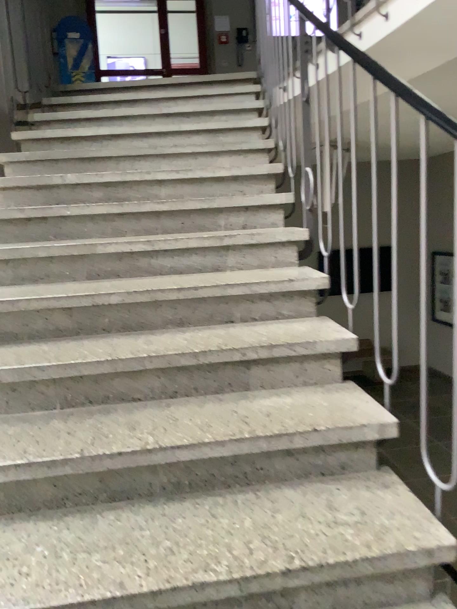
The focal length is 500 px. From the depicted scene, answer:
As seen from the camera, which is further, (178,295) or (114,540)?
(178,295)

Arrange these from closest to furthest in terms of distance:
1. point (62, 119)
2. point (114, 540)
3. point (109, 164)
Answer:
1. point (114, 540)
2. point (109, 164)
3. point (62, 119)

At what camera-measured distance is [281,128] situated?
2801mm

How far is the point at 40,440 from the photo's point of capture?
1.35m

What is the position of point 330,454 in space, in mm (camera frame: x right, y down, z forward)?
(284, 430, 1382)

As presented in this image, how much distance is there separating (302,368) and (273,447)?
37 centimetres

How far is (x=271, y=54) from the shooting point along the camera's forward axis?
2.76 meters

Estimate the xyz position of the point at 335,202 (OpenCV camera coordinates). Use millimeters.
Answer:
(396, -350, 1843)

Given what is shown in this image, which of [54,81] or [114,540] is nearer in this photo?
[114,540]

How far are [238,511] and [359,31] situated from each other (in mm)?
2556

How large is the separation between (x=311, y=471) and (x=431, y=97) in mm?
2824

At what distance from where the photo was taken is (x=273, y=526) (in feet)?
3.91

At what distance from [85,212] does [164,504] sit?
5.01 ft

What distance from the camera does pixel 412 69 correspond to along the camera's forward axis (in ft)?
9.69

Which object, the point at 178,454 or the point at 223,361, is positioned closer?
the point at 178,454

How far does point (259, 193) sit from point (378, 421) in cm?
143

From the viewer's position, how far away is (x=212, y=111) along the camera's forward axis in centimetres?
342

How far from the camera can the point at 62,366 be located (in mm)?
1551

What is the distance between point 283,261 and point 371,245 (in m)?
0.65

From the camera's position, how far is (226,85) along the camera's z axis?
153 inches

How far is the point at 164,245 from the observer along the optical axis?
217 centimetres

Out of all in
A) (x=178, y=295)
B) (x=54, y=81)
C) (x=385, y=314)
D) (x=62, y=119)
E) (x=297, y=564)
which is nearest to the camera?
(x=297, y=564)

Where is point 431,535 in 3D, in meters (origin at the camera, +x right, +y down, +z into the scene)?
(0.46, 0.54, 1.14)
